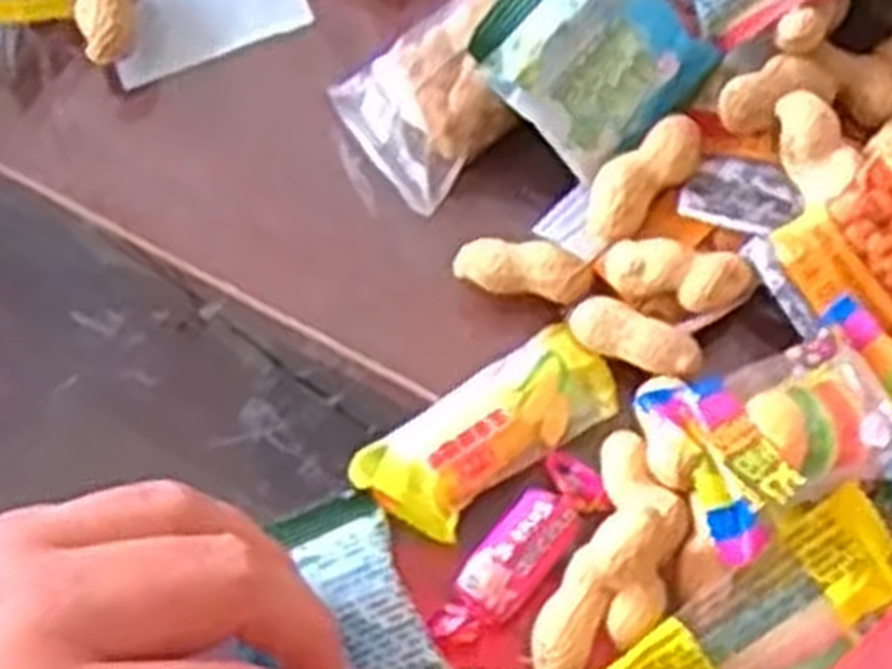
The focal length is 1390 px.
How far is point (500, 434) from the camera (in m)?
0.349
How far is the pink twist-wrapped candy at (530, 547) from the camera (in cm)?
35.0
